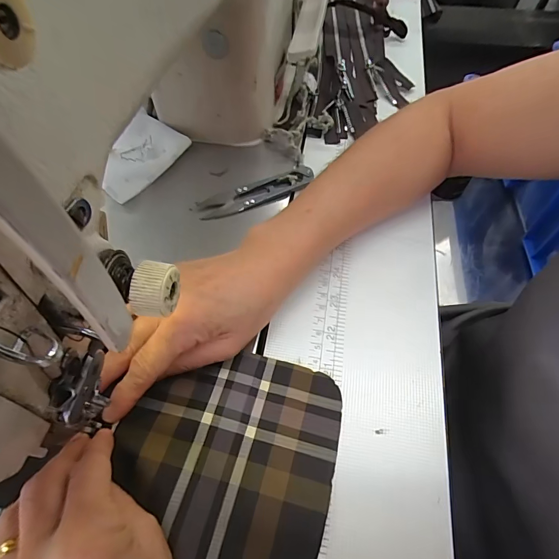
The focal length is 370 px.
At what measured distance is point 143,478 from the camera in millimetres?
203

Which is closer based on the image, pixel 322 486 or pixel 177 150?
pixel 322 486

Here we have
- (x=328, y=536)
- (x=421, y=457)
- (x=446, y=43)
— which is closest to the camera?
(x=328, y=536)

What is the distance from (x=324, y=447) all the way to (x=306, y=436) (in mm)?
12

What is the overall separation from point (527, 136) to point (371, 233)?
0.398 ft

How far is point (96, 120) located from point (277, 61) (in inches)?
6.46

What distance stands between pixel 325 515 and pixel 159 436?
0.102 m

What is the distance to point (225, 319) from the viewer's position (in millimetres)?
215

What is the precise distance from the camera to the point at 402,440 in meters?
0.223

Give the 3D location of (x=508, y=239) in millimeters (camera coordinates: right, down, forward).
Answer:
(389, -68, 633)

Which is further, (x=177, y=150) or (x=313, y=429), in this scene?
(x=177, y=150)

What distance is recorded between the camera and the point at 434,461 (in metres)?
0.217

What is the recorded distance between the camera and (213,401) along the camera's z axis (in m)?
0.230

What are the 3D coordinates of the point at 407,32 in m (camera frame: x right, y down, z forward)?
(0.157, -0.305, 0.459)

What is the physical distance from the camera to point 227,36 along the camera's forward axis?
0.275m

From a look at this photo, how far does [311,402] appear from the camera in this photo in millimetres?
234

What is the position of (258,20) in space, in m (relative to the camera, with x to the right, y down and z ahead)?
(-0.016, -0.196, 0.283)

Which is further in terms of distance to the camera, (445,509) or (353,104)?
(353,104)

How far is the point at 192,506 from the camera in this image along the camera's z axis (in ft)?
0.652

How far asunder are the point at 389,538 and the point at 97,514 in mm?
145

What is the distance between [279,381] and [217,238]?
133 mm

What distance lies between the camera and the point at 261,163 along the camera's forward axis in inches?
13.89

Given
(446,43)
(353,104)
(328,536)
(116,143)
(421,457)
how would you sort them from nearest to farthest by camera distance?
(328,536) → (421,457) → (116,143) → (353,104) → (446,43)
